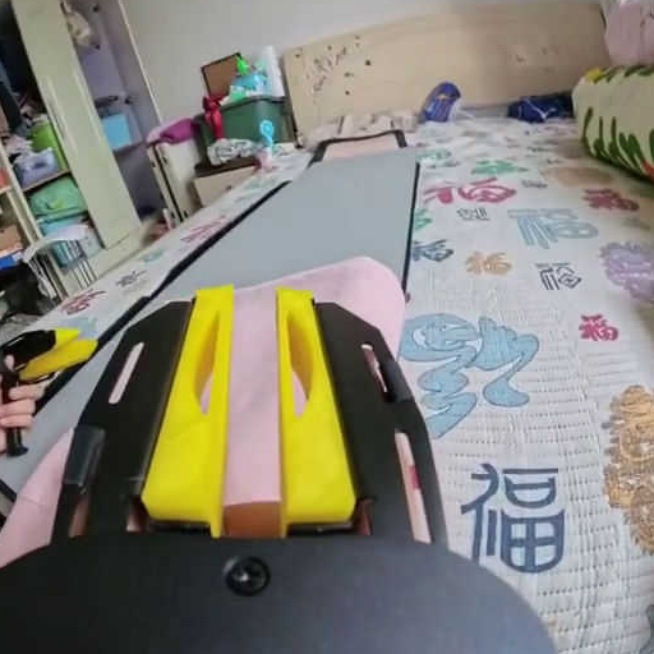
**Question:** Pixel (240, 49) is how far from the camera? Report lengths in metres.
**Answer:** 2.669 metres

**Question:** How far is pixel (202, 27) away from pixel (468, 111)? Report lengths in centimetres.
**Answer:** 258.4 centimetres

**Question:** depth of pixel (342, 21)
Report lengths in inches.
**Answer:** 92.6 inches

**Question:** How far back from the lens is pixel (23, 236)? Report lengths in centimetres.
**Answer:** 239.5 centimetres

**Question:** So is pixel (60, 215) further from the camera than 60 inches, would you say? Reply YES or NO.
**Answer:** YES

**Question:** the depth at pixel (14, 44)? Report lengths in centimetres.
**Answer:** 186.6 centimetres

